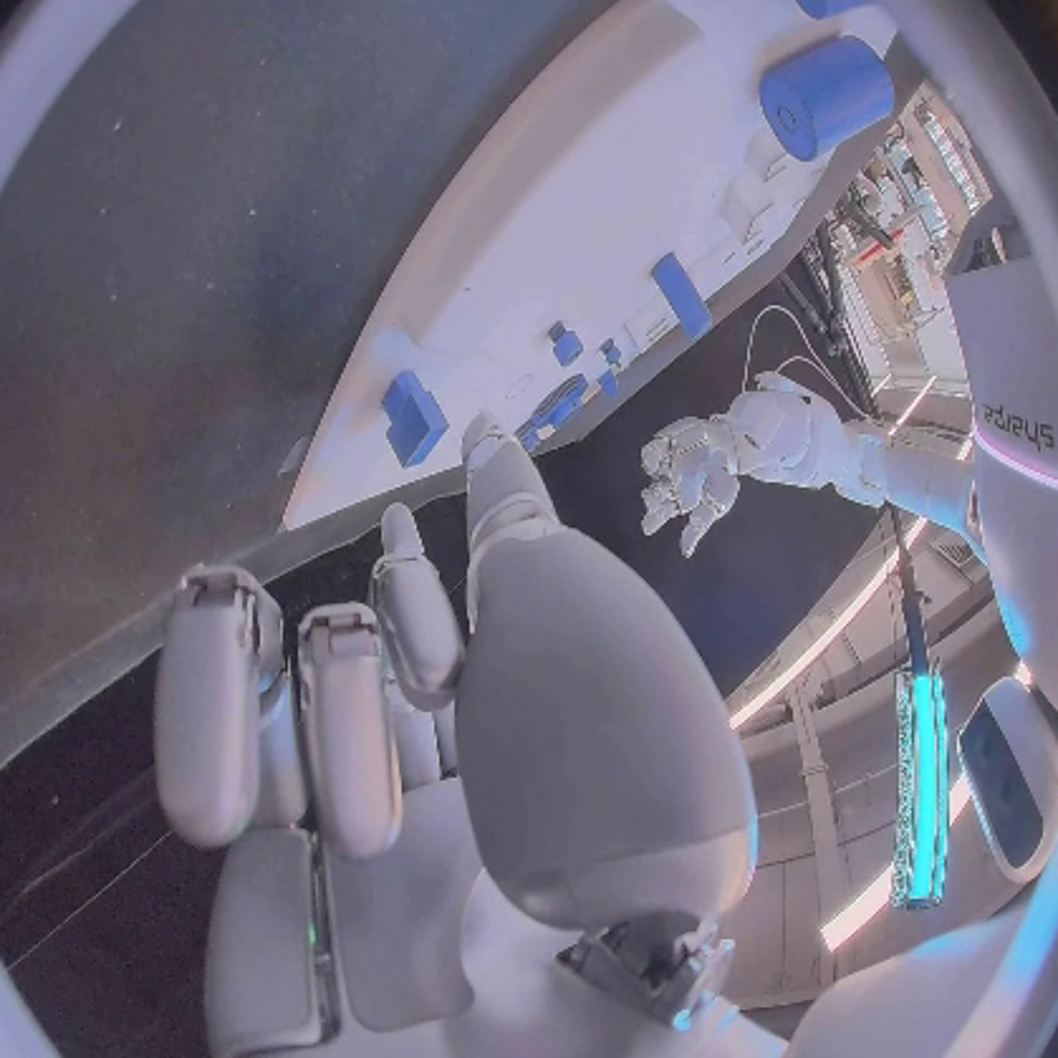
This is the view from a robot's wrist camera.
Operator: Looking at the blue block at <415, 415>, how wide is it?
Robot: ~20 millimeters
Operator: What's the depth to the blue block at <415, 415>?
Robot: ~122 millimeters
